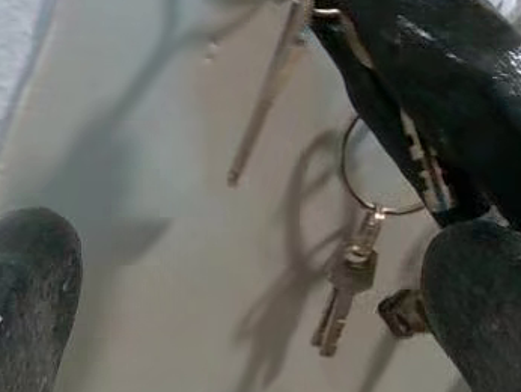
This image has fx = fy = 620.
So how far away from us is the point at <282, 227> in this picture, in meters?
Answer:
0.197 m
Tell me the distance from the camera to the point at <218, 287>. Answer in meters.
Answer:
0.195 m
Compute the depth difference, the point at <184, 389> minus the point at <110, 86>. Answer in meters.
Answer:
0.045 m
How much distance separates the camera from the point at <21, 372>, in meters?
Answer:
0.070 m
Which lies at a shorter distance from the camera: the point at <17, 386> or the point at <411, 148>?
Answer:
The point at <17, 386>
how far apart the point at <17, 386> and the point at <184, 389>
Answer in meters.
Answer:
0.142 m
